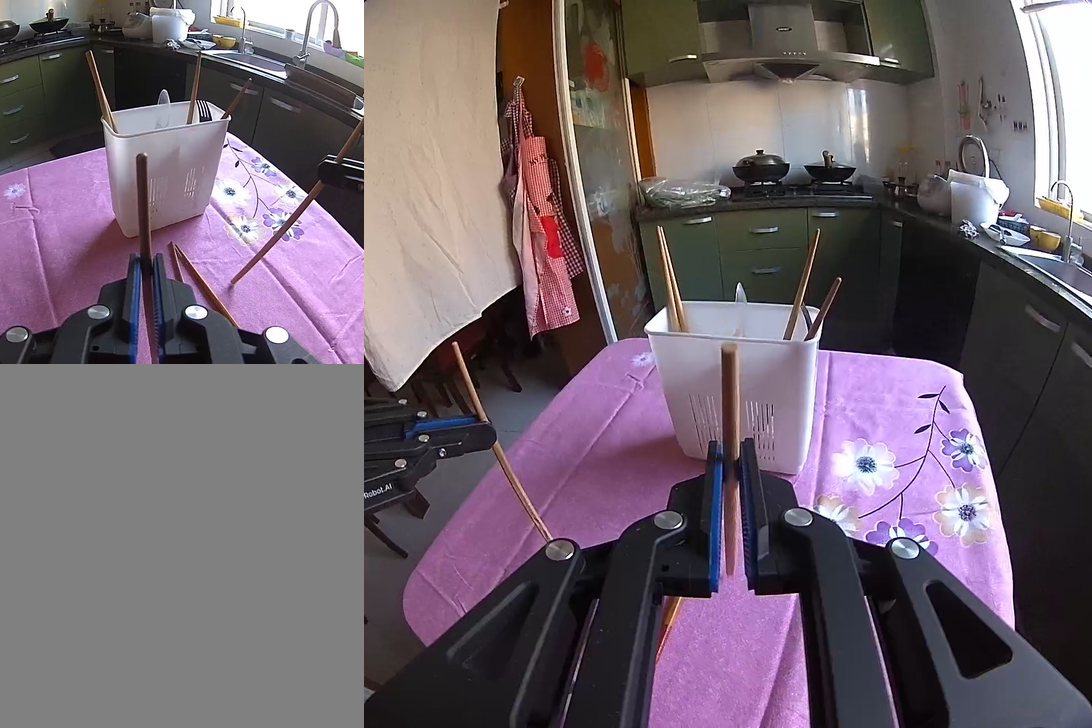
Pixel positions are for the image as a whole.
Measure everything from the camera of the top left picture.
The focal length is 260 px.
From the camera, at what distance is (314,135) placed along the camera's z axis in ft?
2.781

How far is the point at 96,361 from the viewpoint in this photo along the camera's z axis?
61mm

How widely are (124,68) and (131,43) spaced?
175 mm

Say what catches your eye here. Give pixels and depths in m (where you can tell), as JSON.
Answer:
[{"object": "dark brown chopstick", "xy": [144, 208]}, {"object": "table", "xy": [47, 242], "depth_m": 0.315}, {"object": "white utensil holder", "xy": [165, 171], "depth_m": 0.296}]

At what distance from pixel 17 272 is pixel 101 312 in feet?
0.907

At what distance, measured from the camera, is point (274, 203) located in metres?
0.438

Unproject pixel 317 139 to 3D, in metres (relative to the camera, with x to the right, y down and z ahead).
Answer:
(0.497, -0.159, 0.846)

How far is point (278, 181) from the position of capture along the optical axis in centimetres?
49.2

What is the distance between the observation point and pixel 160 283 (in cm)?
9.6

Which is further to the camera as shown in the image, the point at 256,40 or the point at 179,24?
the point at 256,40

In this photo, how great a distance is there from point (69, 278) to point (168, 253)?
0.132 meters

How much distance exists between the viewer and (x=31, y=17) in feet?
4.999

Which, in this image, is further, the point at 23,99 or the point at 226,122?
the point at 23,99

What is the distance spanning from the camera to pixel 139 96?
149.0 centimetres

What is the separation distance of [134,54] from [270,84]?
83.3 cm

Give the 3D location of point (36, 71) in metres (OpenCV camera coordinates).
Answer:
(-0.916, -0.751, 1.394)

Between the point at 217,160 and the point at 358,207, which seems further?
the point at 358,207

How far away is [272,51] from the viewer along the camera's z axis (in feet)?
4.406
